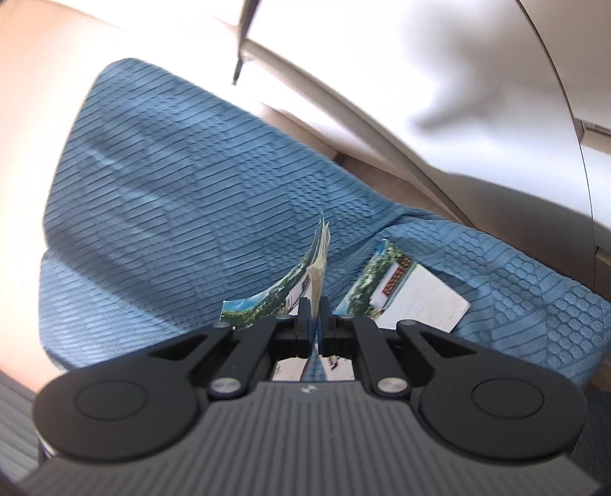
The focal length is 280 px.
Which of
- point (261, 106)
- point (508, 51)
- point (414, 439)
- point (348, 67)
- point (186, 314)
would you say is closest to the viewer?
point (414, 439)

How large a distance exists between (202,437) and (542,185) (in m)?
0.334

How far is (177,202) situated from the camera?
0.358 meters

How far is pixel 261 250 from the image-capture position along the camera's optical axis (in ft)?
1.328

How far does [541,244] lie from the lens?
35.2cm

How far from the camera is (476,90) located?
177 mm

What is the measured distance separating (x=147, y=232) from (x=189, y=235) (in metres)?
0.065

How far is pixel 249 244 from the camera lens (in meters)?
0.398

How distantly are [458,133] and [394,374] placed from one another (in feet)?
0.967

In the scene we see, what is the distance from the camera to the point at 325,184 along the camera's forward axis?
39.2 cm

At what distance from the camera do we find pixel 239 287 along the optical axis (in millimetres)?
413

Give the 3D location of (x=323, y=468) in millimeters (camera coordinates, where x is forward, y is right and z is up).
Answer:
(34, 2, -38)

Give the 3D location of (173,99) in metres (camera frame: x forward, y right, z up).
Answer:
(0.311, -0.181, 0.181)

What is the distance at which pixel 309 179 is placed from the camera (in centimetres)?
38.5

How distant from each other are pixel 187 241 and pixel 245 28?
312mm

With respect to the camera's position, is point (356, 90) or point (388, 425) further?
point (356, 90)

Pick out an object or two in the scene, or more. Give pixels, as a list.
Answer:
- notebook (319, 267)

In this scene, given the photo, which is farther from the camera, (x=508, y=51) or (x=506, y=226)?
(x=506, y=226)
